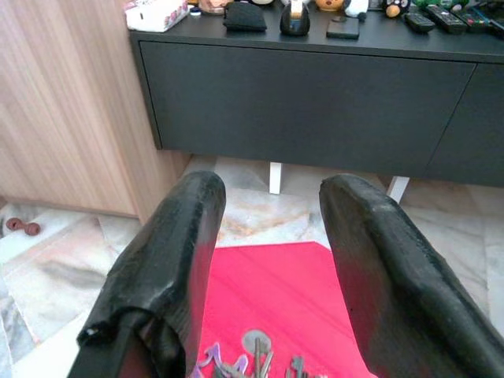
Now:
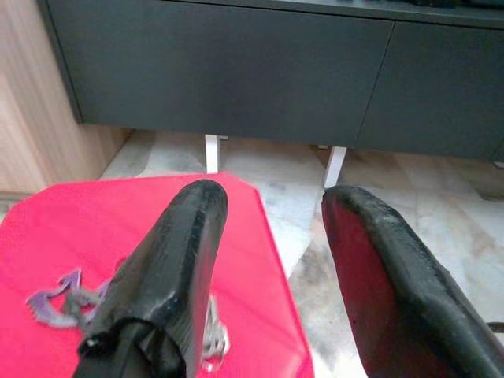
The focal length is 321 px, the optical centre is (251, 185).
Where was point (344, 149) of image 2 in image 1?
[407, 179]
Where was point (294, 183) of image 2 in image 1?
hidden
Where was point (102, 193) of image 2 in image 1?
[218, 261]
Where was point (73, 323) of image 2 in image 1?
out of view
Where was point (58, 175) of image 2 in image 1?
[142, 198]
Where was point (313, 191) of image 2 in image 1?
hidden
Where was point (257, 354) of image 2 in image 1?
out of view
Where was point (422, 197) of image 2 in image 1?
[490, 223]
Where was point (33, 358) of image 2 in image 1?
out of view
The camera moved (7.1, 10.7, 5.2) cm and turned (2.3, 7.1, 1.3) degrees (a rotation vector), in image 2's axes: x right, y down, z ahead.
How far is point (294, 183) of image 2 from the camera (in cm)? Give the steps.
In image 1: hidden, so can't triangulate
Depth ≈ 103.9 cm
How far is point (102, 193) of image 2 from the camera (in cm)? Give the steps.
In image 1: (218, 261)
Lens distortion: small
Without the rotation = (218, 261) rotated by (-2.3, -7.1, -1.3) degrees = (178, 278)
Parallax in y = 278 - 193 = 85 px
Pixels from centre = 278 - 185 = 93 px
Depth = (focal length · move down - pixels from centre · move ahead) / parallax = (321 · 10.7 - 93 · 5.2) / 85 = (3434.7 - 483.6) / 85 = 2951.1 / 85 = 34.7 cm
